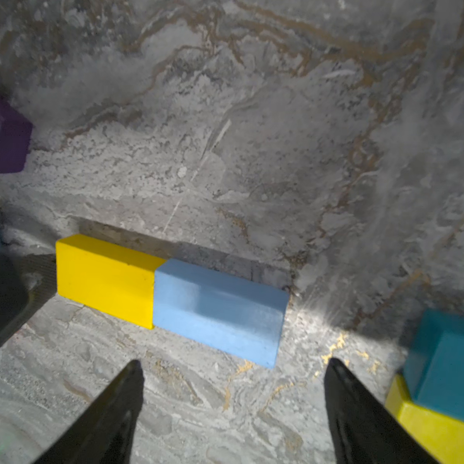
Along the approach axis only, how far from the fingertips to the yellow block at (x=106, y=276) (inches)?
1.5
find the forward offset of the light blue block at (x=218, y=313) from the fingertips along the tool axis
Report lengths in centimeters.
2.0
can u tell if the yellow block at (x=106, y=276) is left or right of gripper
left
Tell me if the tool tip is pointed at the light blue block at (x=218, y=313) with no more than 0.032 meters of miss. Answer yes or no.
yes
